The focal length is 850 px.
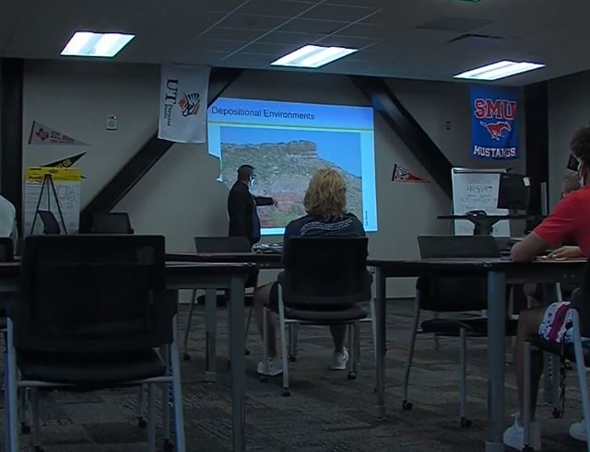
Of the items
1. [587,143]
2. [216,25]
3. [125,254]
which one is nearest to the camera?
[125,254]

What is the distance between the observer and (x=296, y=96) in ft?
34.0

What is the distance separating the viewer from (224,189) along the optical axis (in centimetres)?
1002

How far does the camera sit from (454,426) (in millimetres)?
3477

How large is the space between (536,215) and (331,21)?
3.77 meters

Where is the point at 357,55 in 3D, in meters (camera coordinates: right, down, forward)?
(0.66, -1.82, 9.02)

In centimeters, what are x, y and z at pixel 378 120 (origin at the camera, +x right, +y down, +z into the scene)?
(106, -135, 1080)

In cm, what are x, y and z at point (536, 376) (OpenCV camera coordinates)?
(87, 54, 305)

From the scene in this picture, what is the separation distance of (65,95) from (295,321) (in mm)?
6095

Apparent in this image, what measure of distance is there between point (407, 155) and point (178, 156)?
3.03 m

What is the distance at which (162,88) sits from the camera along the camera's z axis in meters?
9.40

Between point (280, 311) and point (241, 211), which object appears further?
point (241, 211)

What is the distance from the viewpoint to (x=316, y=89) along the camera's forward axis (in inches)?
413

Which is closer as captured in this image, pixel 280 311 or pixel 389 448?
pixel 389 448

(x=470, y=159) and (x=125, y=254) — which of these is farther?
(x=470, y=159)

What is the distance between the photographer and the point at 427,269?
316 cm

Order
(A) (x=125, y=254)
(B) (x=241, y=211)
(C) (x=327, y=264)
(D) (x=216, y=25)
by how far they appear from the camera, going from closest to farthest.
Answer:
1. (A) (x=125, y=254)
2. (C) (x=327, y=264)
3. (D) (x=216, y=25)
4. (B) (x=241, y=211)

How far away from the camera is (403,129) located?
1069 cm

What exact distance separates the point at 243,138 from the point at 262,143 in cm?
23

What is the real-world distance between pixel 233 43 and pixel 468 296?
4970mm

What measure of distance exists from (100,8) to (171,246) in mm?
3480

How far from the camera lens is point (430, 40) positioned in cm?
841

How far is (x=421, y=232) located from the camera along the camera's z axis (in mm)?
11055
